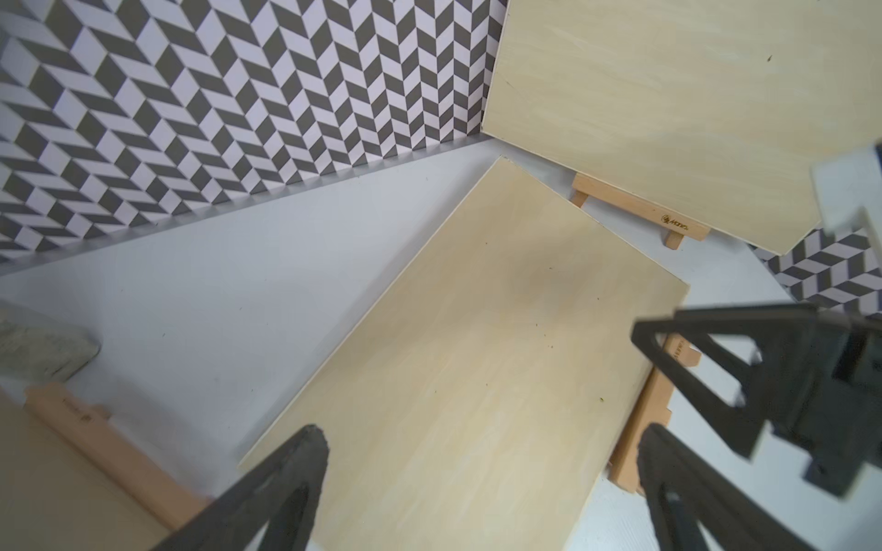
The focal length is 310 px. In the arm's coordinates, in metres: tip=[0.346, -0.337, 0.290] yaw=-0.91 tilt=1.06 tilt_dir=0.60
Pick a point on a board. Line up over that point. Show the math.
Board: at (477, 358)
Going straight down, the gripper lands at: (430, 493)
Error right in the image ≈ 0.051 m
Error up in the image ≈ 0.131 m
Image right, in the arm's axes = (cos(yaw), sin(yaw)) = (cos(-0.91), sin(-0.91)) = (0.614, -0.790)
Image up, in the arm's axes = (-sin(yaw), cos(yaw)) = (0.790, 0.614)
Move = error right × image right + error up × image up = 0.051 × (0.614, -0.790) + 0.131 × (0.790, 0.614) = (0.135, 0.040) m
Goal = tip + move = (0.346, -0.337) + (0.135, 0.040) = (0.481, -0.297) m
Distance to move = √(0.135² + 0.040²) = 0.141 m
Lined up already (within 0.02 m)? 0.141 ≥ 0.02, so no
